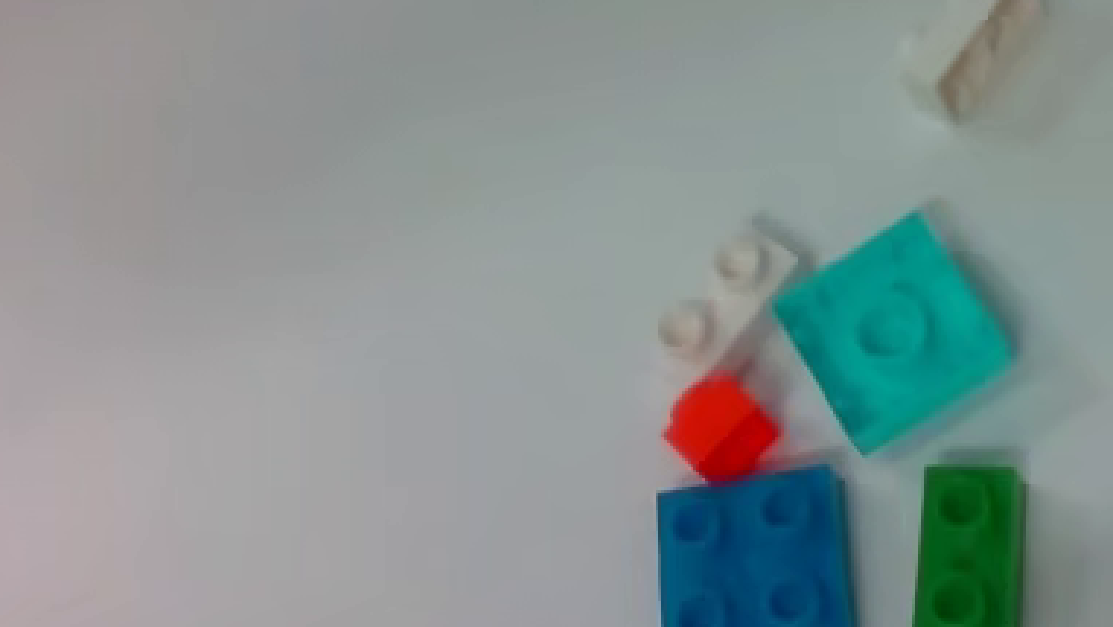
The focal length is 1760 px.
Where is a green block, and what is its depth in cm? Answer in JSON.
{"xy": [965, 564], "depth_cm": 28.5}
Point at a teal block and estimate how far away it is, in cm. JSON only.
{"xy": [893, 325], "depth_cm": 30.8}
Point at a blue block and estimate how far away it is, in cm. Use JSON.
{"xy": [753, 575], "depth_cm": 29.3}
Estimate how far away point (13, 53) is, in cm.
41.0
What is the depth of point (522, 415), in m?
0.330
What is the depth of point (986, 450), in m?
0.302
